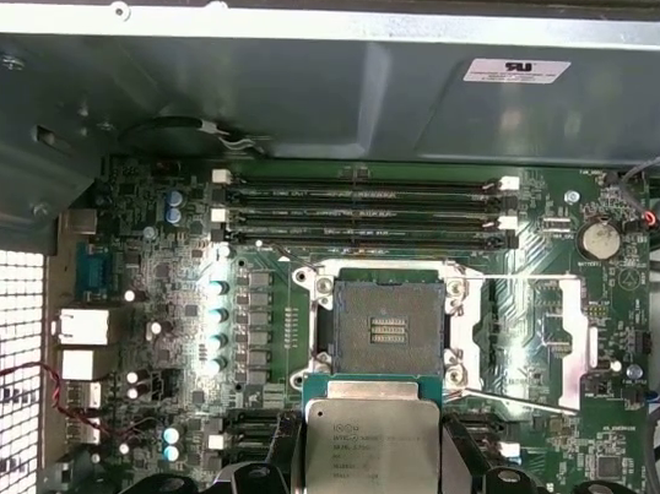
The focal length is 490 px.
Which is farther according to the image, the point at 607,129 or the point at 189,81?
the point at 607,129

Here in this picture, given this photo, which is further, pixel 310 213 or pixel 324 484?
pixel 310 213

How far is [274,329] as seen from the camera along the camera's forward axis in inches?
10.28

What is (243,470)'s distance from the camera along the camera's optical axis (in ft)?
0.350

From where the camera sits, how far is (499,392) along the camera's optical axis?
0.255 meters

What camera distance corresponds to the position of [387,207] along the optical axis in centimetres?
26.3

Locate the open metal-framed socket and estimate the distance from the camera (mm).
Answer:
(387, 330), 257 mm

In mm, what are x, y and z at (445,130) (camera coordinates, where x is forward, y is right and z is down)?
(216, 51, -52)

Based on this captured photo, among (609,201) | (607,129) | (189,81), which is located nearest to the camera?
(189,81)

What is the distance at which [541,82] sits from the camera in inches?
6.44

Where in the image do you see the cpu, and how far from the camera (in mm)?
[371, 461], 147 mm

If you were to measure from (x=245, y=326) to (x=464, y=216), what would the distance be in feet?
0.432

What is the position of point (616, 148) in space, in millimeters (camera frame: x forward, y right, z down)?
(235, 141, -48)

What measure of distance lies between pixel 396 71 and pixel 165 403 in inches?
8.06

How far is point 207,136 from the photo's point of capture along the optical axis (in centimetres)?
23.6

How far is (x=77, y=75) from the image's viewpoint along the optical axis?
0.564 ft

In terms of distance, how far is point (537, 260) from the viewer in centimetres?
26.0

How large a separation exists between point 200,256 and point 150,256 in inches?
1.09

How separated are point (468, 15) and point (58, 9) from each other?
9.7 cm
